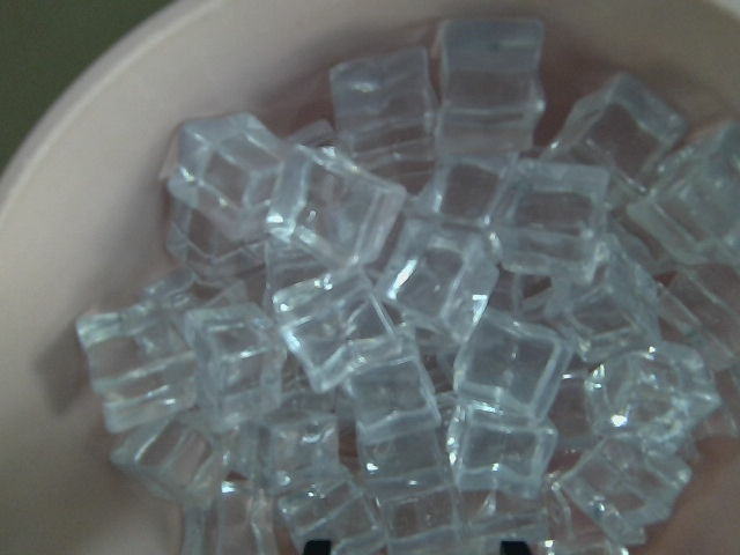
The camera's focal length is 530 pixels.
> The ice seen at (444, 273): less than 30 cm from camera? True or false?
true
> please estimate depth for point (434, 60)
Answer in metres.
about 0.125 m
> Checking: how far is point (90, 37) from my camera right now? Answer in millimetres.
about 173 mm
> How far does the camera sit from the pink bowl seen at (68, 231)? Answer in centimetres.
about 10.8 cm
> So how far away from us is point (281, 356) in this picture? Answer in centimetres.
about 13.2 cm
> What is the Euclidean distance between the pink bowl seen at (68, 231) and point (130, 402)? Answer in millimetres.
about 43 mm
